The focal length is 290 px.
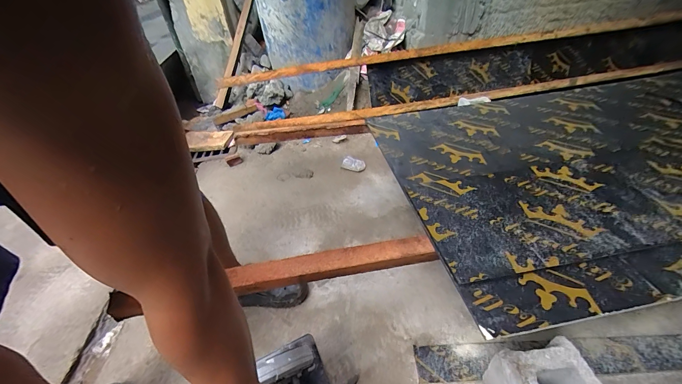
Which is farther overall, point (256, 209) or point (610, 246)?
point (256, 209)

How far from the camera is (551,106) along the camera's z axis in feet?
3.51

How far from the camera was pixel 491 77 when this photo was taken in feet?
5.12

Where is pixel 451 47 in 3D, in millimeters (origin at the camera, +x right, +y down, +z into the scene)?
(554, -722, 1458)

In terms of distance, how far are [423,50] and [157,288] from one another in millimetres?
1595

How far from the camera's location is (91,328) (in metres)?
0.84

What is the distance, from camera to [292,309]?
2.682 ft

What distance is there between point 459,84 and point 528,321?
4.562 feet

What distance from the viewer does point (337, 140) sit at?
58.53 inches

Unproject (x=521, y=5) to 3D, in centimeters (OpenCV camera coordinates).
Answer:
(89.8, -92.3, 144.6)

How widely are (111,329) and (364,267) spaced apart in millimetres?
769

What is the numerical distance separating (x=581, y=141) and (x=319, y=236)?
0.88 metres

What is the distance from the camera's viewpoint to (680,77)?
117.7 cm

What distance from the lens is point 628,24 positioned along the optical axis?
61.87 inches

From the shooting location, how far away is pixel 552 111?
3.397ft

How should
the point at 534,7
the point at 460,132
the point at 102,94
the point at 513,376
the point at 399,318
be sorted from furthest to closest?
the point at 534,7 → the point at 460,132 → the point at 399,318 → the point at 513,376 → the point at 102,94

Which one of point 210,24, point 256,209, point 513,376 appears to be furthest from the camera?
point 210,24

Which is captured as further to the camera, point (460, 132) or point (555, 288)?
point (460, 132)

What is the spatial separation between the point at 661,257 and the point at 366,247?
23.47 inches

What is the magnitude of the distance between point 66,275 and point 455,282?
1180 millimetres

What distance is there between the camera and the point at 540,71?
1543 millimetres

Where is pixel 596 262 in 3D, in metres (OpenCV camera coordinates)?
(0.513, 0.140, 0.585)

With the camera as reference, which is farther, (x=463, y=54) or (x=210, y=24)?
(x=210, y=24)
